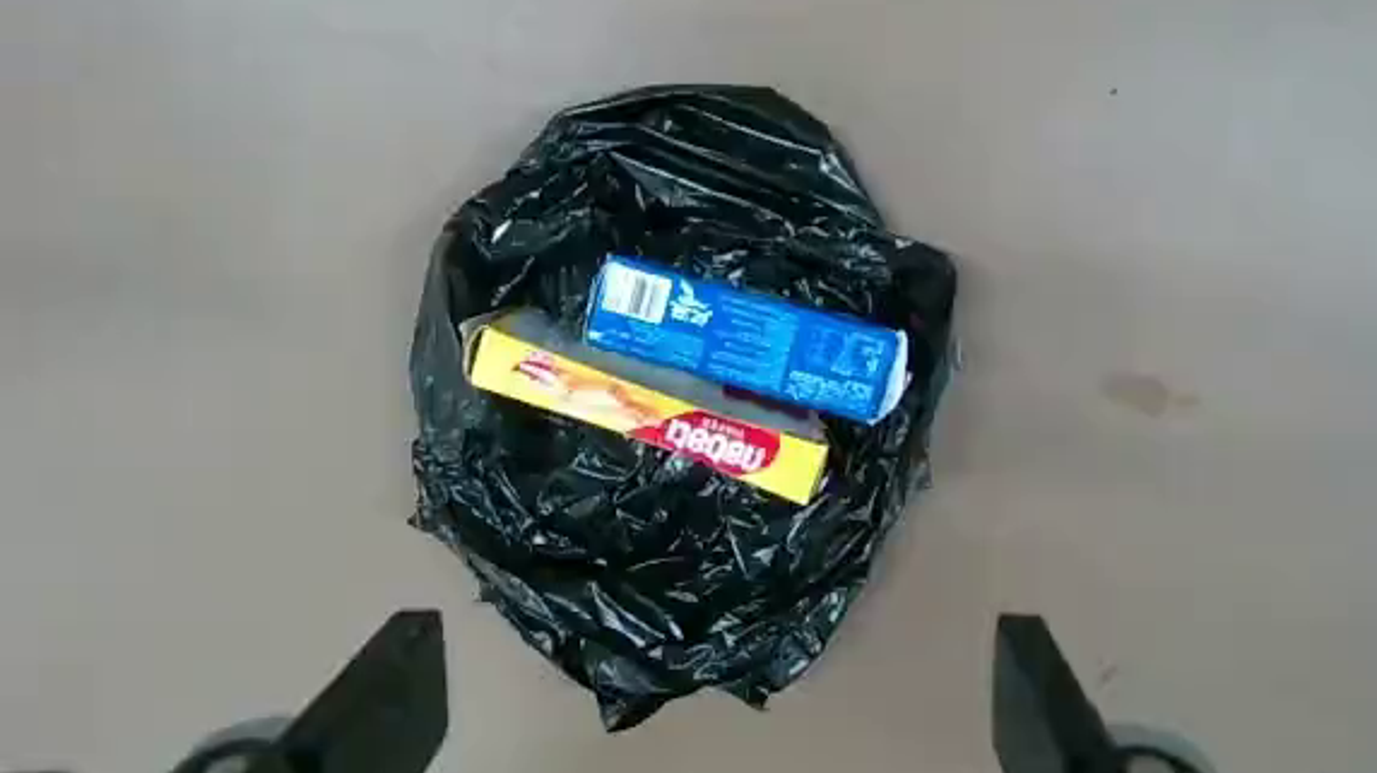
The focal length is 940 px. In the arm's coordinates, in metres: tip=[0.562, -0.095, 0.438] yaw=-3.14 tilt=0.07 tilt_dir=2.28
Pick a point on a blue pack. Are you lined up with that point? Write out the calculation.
Blue pack: at (831, 362)
Spot straight below the gripper: (740, 294)
Offset right in the picture: about 0.052 m
Offset up in the picture: about -0.040 m
Picture right, in the arm's axes = (cos(yaw), sin(yaw)) = (cos(-3.14), sin(-3.14)) = (-1.000, -0.002)
Picture up, in the arm's axes = (-sin(yaw), cos(yaw)) = (0.002, -1.000)
Move = offset right * picture right + offset up * picture up = 0.052 * (-1.000, -0.002) + (-0.040) * (0.002, -1.000) = (-0.052, 0.040) m
New position = tip + move = (0.562, -0.095) + (-0.052, 0.040) = (0.510, -0.055) m
Distance to move = sqrt((-0.052)^2 + 0.040^2) = 0.066 m
Lined up (within 0.02 m)? 0.066 >= 0.02, so no
